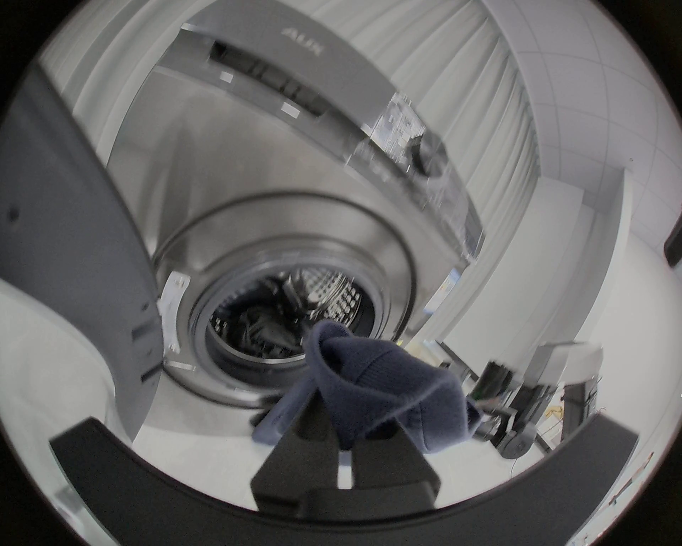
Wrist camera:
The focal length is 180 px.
the depth at the point at (x=493, y=298)? Round it.
Roughly 192 cm.

Does the point at (x=341, y=266) fall at a range of less than 40 cm from the camera? True or false?
True.

Am I right that the point at (x=459, y=339) is closer to the camera than the point at (x=244, y=274), or not? True or false?
False.

